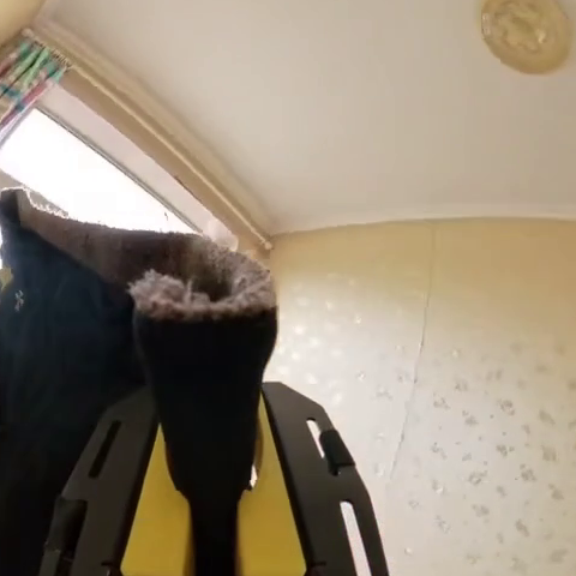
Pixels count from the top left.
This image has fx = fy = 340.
<question>How far from the point at (x=486, y=562) is the point at (x=423, y=391) (m)? A rough figure will do. Answer in JSON.</question>
<answer>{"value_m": 1.0}</answer>
<question>dist the point at (x=504, y=345) to the point at (x=498, y=444) (m)? A rough figure will do. Answer in JSON.</question>
<answer>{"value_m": 0.6}</answer>
<question>Can you tell how far the point at (x=423, y=391) is from the camera (m)? A rough figure will do. Answer in JSON.</question>
<answer>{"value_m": 1.9}</answer>
<question>If I'm looking through this camera, how far away is the point at (x=456, y=406) (m)? A rough figure will do. Answer in JSON.</question>
<answer>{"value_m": 1.8}</answer>
<question>Which object, the point at (x=453, y=467) or the point at (x=504, y=345), has more distance to the camera? Answer in JSON.</question>
<answer>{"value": "point at (x=504, y=345)"}</answer>
<question>In this picture, how far from the camera is the point at (x=498, y=444) (m)? A rough figure will do. Answer in JSON.</question>
<answer>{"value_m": 1.5}</answer>
<question>Could you estimate how far the point at (x=486, y=562) is from the camera (m)? A rough figure will do. Answer in JSON.</question>
<answer>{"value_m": 1.2}</answer>
